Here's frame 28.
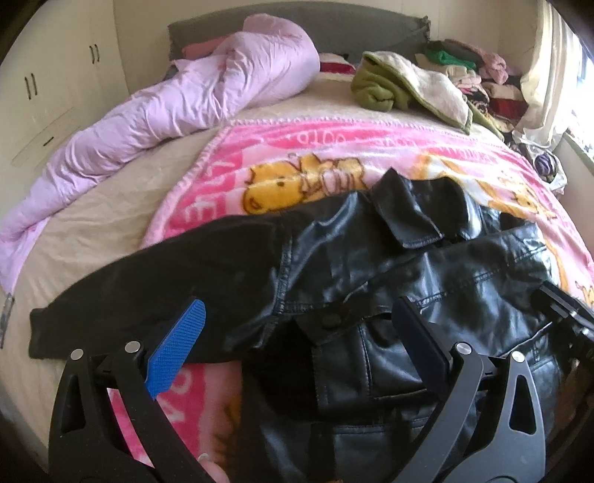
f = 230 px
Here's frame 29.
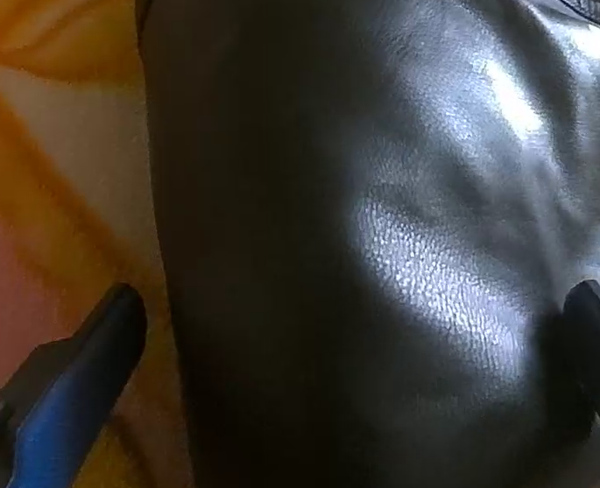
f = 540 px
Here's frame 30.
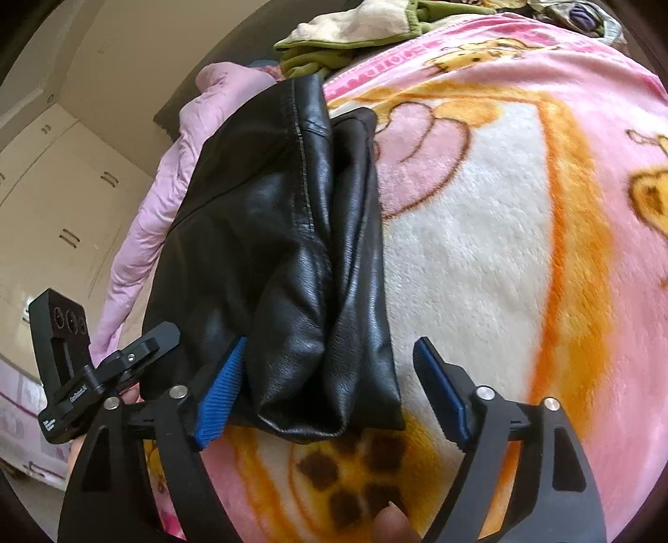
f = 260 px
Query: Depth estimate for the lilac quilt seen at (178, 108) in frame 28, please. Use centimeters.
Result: Around 47.8cm.
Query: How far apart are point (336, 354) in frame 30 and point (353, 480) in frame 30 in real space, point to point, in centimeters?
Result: About 7.7cm, straight-line.
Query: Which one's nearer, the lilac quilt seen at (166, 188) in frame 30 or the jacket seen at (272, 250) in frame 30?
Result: The jacket is nearer.
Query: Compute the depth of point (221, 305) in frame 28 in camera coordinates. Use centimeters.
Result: I'd estimate 19.4cm.
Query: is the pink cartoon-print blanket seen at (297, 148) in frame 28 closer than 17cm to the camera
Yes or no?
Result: No.
